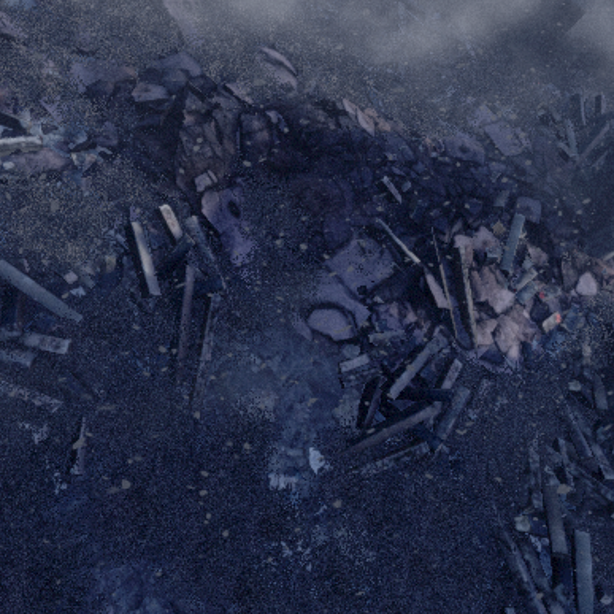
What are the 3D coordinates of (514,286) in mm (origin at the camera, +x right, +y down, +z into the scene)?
(3995, -428, 10208)

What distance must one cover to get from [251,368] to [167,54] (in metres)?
5.65

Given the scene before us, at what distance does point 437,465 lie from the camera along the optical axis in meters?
7.95

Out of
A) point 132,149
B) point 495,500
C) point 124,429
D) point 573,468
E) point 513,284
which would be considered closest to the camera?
point 124,429

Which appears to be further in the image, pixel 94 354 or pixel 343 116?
pixel 343 116

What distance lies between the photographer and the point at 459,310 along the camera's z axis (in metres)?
9.24

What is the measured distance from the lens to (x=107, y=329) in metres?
6.59

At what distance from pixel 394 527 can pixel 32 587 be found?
4451mm

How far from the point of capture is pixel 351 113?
9.29 metres

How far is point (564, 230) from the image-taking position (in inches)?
431

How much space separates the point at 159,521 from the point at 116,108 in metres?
5.83

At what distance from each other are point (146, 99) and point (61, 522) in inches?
235

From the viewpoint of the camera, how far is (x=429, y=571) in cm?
693

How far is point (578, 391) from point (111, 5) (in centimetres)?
1034

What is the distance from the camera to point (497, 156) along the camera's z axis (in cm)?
1128

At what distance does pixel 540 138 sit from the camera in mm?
12087

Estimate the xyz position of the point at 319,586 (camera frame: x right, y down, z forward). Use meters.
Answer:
(0.13, 3.46, 6.50)

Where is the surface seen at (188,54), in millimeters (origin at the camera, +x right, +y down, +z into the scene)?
(-2075, -4378, 8479)

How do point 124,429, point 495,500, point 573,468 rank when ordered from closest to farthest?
point 124,429 < point 495,500 < point 573,468

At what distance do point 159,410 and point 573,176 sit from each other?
35.0 ft

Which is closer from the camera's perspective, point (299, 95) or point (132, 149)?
point (132, 149)

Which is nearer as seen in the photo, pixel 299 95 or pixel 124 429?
pixel 124 429

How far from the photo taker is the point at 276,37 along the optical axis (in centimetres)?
982
